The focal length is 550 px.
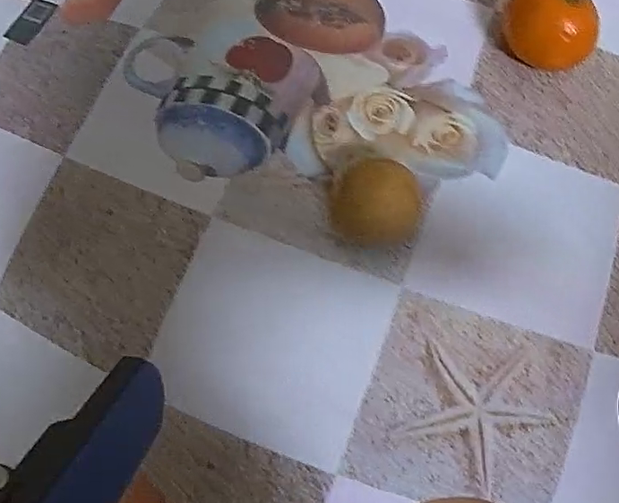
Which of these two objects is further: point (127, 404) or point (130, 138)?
point (130, 138)

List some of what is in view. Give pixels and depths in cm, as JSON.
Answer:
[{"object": "small brown-yellow fruit", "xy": [375, 199], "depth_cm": 15.7}, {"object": "orange", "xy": [550, 22], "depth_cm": 16.5}]

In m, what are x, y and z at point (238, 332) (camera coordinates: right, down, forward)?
(-0.022, 0.025, 0.168)

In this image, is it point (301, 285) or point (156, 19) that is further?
point (156, 19)

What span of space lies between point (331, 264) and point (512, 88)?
0.094 metres

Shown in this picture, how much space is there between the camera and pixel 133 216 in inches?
7.16

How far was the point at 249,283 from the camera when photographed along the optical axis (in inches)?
6.78

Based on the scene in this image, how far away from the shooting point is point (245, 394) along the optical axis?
0.162 m

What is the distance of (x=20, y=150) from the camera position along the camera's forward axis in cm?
19.3

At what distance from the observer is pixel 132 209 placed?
183 mm

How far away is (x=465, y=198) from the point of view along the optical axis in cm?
17.5

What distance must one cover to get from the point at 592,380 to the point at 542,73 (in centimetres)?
11.5

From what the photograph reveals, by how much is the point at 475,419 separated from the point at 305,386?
52 mm

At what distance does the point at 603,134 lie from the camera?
0.179 meters

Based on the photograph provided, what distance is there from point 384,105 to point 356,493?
0.128m

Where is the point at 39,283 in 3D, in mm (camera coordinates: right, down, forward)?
(-95, 13, 177)

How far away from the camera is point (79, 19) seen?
210 millimetres

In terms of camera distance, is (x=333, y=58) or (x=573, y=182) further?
(x=333, y=58)
